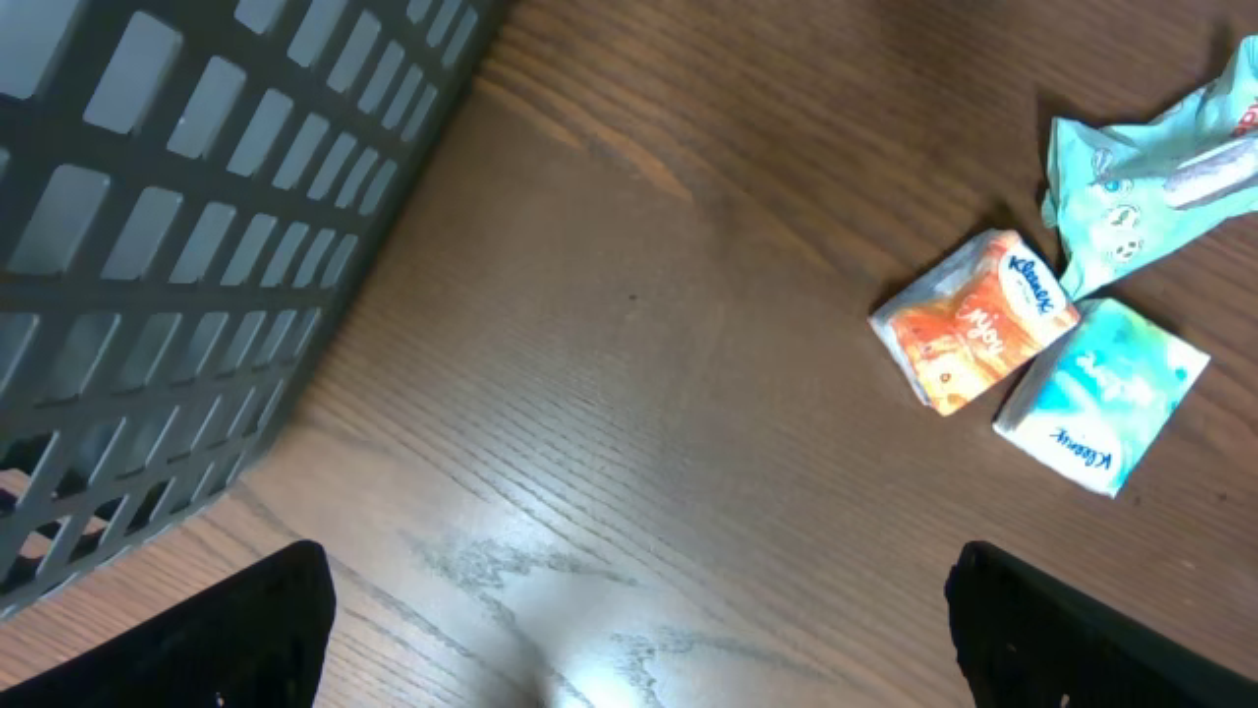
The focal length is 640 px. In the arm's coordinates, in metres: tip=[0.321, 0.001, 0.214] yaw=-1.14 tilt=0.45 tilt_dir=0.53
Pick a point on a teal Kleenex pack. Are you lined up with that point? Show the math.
Teal Kleenex pack: pixel (1101, 394)
Spot straight below the gripper: (651, 423)
Error right in the image ≈ 0.195 m
Error up in the image ≈ 0.019 m
Image right, in the arm's axes = (cos(yaw), sin(yaw)) = (cos(-1.14), sin(-1.14)) = (0.418, -0.909)
Image up, in the arm's axes = (-sin(yaw), cos(yaw)) = (0.909, 0.418)
Move = error right · image right + error up · image up = 0.195 · (0.418, -0.909) + 0.019 · (0.909, 0.418) = (0.099, -0.169) m
Goal = tip + move = (0.321, 0.001) + (0.099, -0.169) = (0.420, -0.168) m
Distance to move = √(0.099² + (-0.169)²) = 0.196 m
Lined up (within 0.02 m)? 0.196 ≥ 0.02, so no
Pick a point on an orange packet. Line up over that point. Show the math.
Orange packet: pixel (975, 323)
Spot straight below the gripper: (651, 423)
Error right in the image ≈ 0.139 m
Error up in the image ≈ 0.048 m
Image right, in the arm's axes = (cos(yaw), sin(yaw)) = (cos(-1.14), sin(-1.14)) = (0.418, -0.909)
Image up, in the arm's axes = (-sin(yaw), cos(yaw)) = (0.909, 0.418)
Move = error right · image right + error up · image up = 0.139 · (0.418, -0.909) + 0.048 · (0.909, 0.418) = (0.102, -0.106) m
Goal = tip + move = (0.321, 0.001) + (0.102, -0.106) = (0.423, -0.105) m
Distance to move = √(0.102² + (-0.106)²) = 0.147 m
Lined up before moving (within 0.02 m)? 0.147 ≥ 0.02, so no
